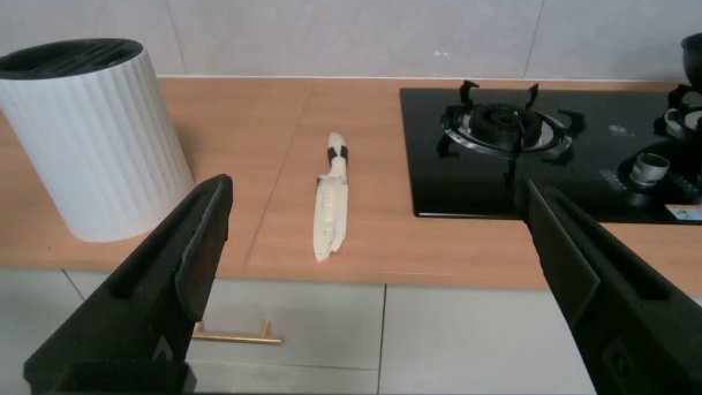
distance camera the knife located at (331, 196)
49.7 cm or so.
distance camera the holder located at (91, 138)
36.8 cm or so.
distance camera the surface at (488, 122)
62.5 cm or so.
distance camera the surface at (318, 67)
86.2 cm or so.
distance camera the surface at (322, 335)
50.3 cm or so.
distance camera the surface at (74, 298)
47.6 cm or so.
